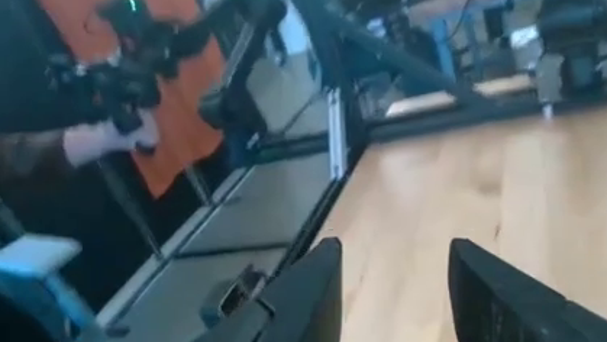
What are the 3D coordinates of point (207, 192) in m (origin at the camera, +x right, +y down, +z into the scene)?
(-0.680, 0.156, 3.487)

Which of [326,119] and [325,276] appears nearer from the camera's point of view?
[325,276]

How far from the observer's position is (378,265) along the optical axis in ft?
1.651

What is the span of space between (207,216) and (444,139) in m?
2.835

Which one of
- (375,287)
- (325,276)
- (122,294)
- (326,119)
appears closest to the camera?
(325,276)

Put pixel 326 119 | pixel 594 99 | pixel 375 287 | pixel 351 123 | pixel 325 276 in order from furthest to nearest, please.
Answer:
pixel 326 119 > pixel 351 123 > pixel 594 99 > pixel 375 287 > pixel 325 276

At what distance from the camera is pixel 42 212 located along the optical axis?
2581mm

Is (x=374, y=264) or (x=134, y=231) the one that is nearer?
(x=374, y=264)

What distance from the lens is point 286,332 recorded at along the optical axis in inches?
2.50

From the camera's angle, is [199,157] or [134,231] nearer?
[134,231]

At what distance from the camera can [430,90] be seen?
2.743ft

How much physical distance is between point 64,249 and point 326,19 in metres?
0.830

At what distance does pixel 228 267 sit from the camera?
257.5 cm

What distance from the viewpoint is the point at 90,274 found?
2.758m

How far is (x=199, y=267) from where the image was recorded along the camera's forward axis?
2732mm

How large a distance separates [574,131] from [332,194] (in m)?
0.348

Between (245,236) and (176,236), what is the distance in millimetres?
623

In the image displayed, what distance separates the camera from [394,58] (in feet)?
2.397

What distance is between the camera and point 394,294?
45.0cm

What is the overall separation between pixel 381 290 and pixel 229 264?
2.222 meters

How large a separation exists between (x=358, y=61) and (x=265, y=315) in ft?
2.438

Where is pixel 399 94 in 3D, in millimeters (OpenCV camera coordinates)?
(171, -135, 824)

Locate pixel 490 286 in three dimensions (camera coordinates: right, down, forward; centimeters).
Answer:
(3.2, 2.0, 7.6)
